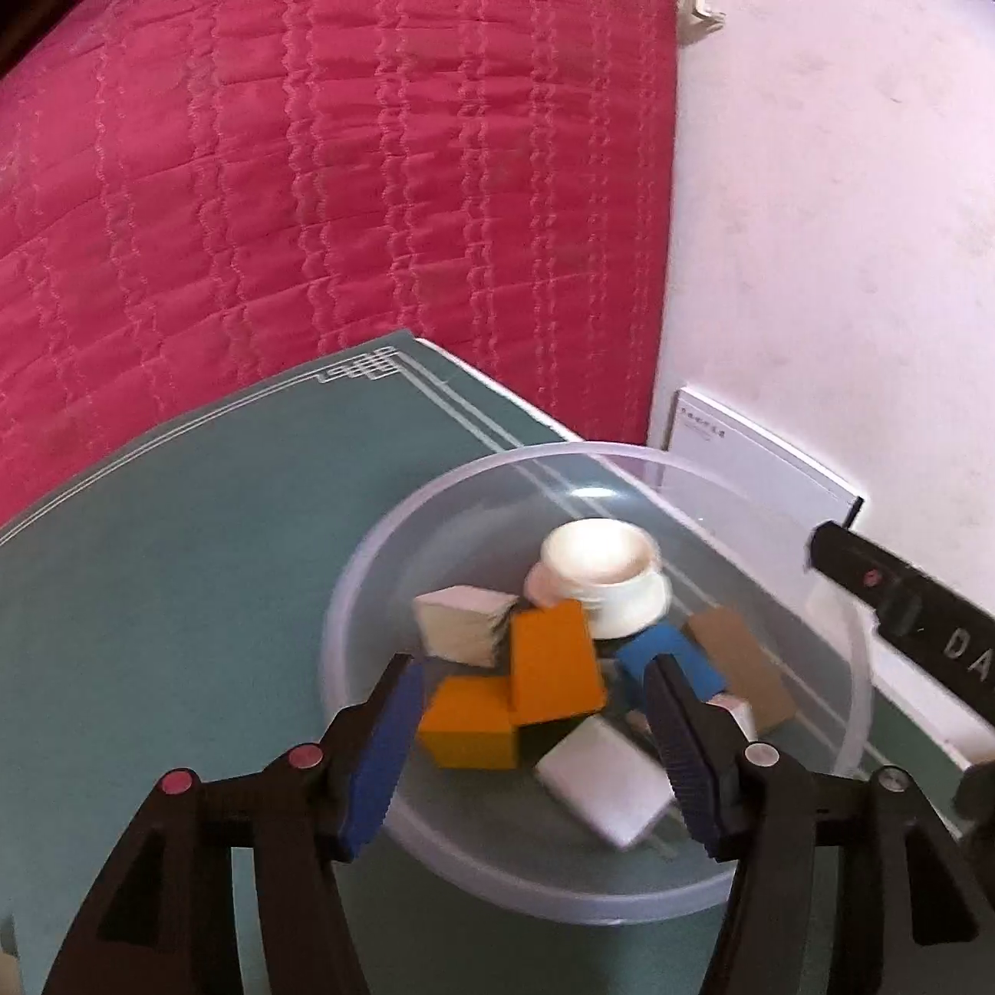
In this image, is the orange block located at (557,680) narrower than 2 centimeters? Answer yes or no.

No.

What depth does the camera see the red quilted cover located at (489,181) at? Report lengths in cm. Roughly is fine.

45 centimeters.

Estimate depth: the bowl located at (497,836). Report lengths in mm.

144 millimeters.

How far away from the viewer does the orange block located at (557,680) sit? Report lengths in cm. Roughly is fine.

16 centimeters.

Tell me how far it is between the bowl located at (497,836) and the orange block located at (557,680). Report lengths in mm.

63 millimeters.

